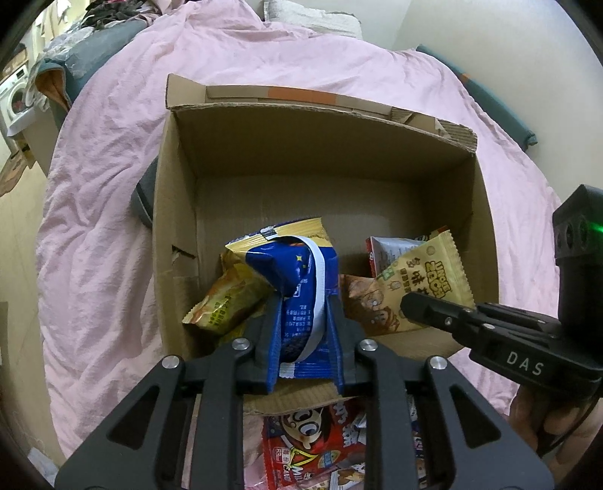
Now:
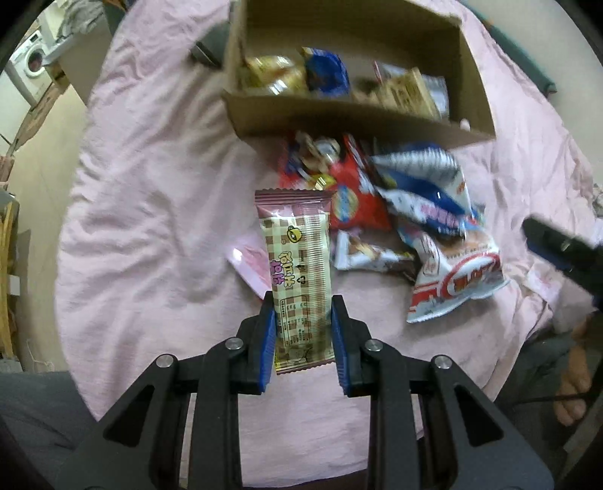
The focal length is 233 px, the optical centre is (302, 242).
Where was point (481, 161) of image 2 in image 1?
hidden
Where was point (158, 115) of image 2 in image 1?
[114, 315]
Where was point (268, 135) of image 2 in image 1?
hidden
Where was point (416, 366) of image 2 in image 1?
on the gripper
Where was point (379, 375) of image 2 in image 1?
on the gripper
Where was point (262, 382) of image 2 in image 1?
on the gripper
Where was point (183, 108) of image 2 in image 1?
[140, 309]
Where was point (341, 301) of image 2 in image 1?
on the gripper
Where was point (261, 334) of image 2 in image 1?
on the gripper
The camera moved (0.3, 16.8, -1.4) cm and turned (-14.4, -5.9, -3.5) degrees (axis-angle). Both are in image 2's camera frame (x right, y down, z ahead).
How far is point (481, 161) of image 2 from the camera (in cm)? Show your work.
Same point in image 1: hidden, so can't triangulate
Depth: about 27.1 cm
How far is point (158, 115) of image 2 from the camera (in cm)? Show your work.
Same point in image 1: (114, 315)
Lens distortion: too large to triangulate
Depth: about 20.8 cm
